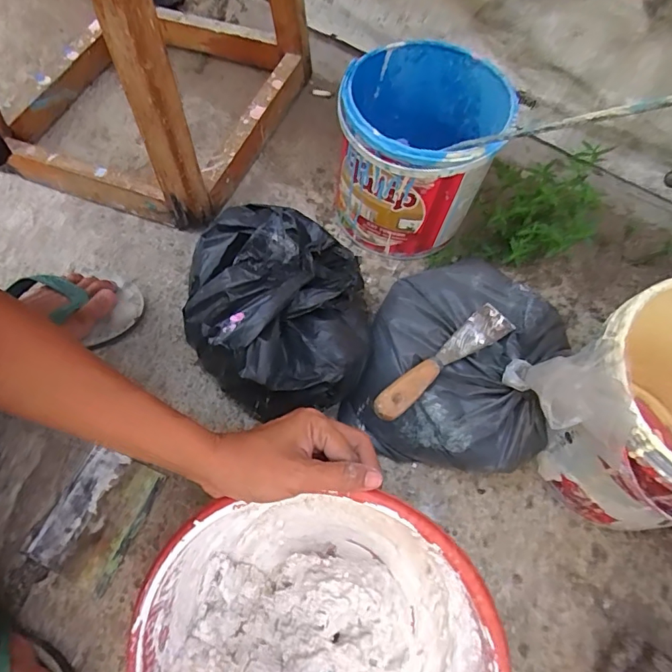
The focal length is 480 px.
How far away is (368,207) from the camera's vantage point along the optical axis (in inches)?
22.50

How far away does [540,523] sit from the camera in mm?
507

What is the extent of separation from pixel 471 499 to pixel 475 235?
0.327m

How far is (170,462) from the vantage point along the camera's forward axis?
0.328 metres

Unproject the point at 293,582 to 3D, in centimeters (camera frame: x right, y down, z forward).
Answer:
(-3.6, 20.0, 39.7)

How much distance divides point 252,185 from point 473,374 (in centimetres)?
40.5

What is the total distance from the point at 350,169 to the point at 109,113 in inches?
16.58

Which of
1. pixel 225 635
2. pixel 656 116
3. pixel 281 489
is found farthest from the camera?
pixel 656 116

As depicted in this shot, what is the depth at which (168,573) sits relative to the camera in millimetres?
347

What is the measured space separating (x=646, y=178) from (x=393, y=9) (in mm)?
436

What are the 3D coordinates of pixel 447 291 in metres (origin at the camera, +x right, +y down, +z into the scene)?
(0.119, -0.050, 0.523)

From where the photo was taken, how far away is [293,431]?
0.342 m

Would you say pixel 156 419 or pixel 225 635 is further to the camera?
pixel 225 635

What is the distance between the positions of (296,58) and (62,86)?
360 mm

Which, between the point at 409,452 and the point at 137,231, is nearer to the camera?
the point at 409,452

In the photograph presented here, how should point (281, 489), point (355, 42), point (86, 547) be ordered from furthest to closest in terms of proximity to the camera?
point (355, 42)
point (86, 547)
point (281, 489)

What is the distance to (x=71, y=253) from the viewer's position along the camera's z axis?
23.78 inches

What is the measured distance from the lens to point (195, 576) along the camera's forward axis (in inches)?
15.62

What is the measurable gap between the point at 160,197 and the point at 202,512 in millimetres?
413

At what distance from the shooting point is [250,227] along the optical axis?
1.624 feet

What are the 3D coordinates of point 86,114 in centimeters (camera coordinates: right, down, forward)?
(-38.7, -34.4, 70.2)

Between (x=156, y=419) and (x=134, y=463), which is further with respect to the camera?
(x=134, y=463)

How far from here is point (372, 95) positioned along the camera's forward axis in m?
0.598
